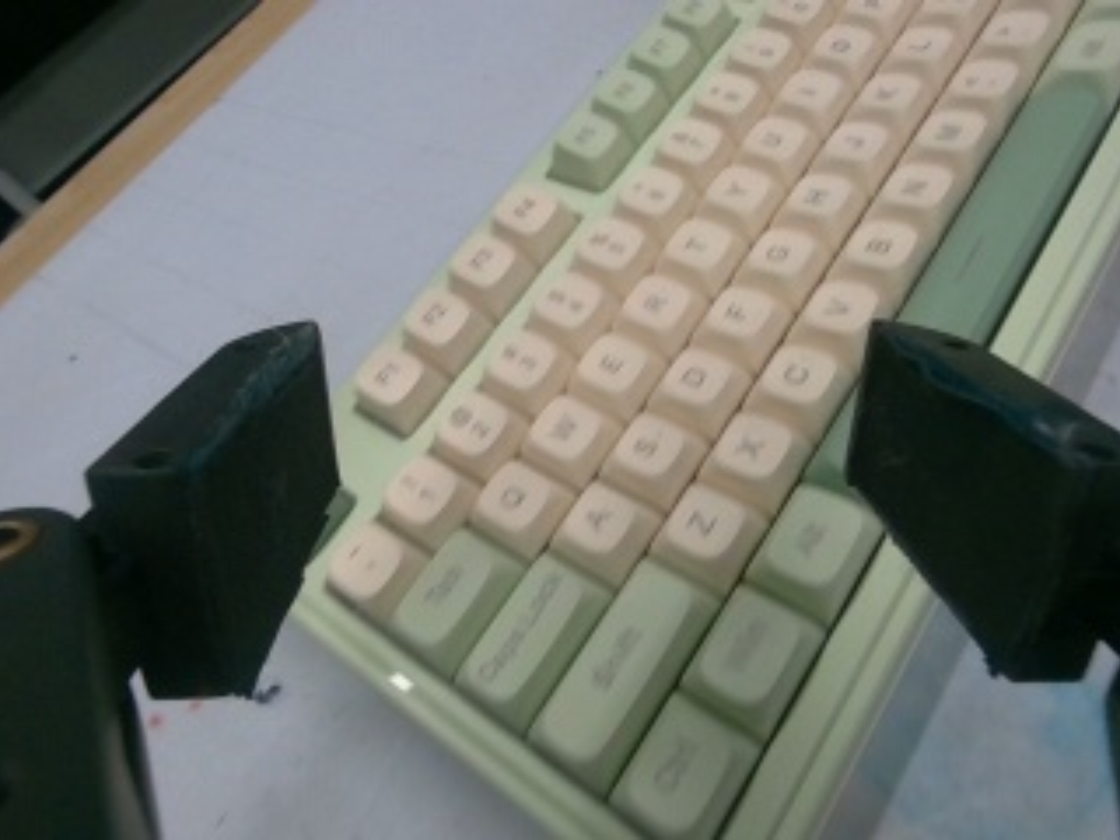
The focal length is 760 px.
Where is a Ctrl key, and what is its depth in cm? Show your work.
Position in the image: (694, 761)
Edges: (642, 750), (729, 802)
Size in pixels = √((729 − 642)² + (802 − 750)²) = 101 px
Actual size ≈ 1.6 cm
Depth = focal length × actual size / size in pixels = 760 × 1.6 / 101 = 12.0 cm
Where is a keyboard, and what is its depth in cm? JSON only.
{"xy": [610, 586], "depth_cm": 14.9}
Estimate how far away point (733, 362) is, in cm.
16.5
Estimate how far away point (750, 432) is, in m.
0.153
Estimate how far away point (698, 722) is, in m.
0.129
